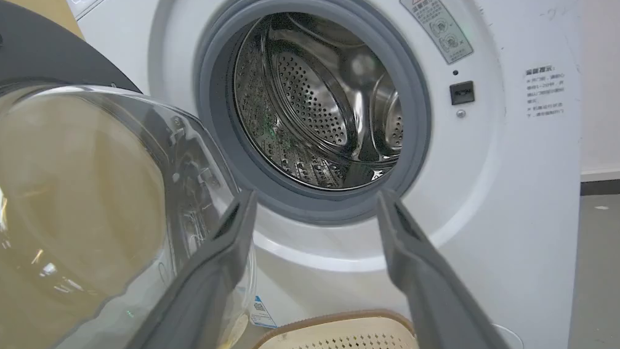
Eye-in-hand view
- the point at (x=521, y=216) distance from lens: 13.3 inches
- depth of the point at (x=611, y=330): 19.1 inches
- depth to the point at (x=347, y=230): 18.8 inches
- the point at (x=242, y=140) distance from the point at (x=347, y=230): 9.5 inches
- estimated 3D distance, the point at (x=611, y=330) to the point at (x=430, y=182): 18.1 inches
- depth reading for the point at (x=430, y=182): 15.0 inches
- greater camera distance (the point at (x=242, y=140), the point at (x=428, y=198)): the point at (x=242, y=140)
